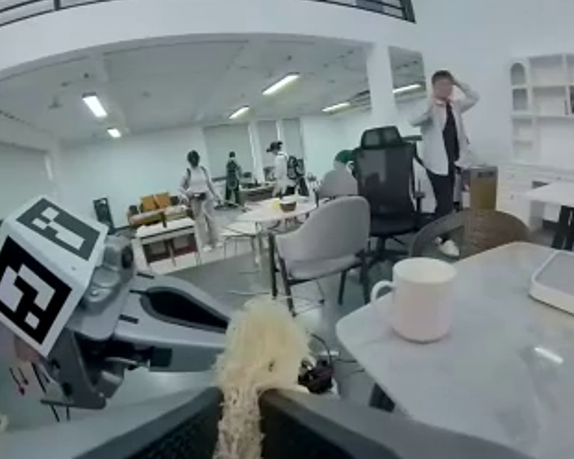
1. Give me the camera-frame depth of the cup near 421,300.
Approximately 0.33 m.
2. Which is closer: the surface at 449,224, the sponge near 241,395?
The sponge near 241,395.
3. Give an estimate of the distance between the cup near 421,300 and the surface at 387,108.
Approximately 3.64 m.
